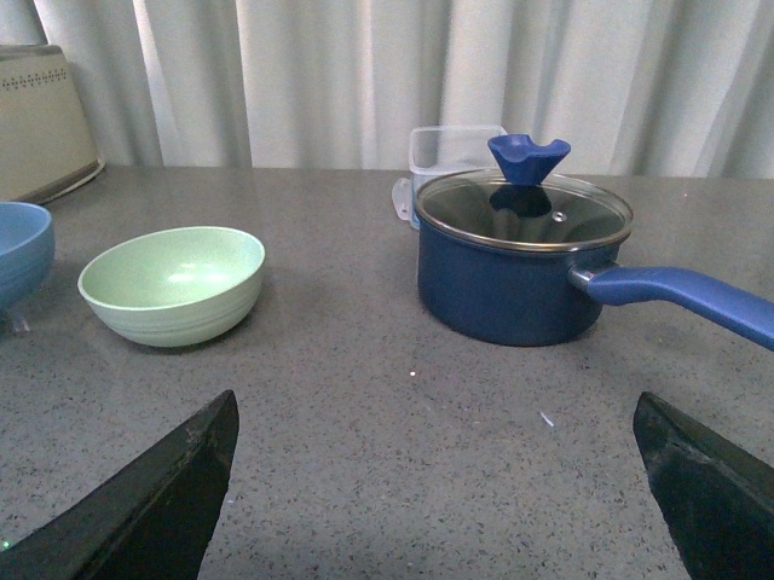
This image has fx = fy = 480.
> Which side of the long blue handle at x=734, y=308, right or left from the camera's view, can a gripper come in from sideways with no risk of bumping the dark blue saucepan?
Right
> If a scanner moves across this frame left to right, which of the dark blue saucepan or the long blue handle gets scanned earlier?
The dark blue saucepan
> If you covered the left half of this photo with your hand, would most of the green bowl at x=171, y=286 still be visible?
No
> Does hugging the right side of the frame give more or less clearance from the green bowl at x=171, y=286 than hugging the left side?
More
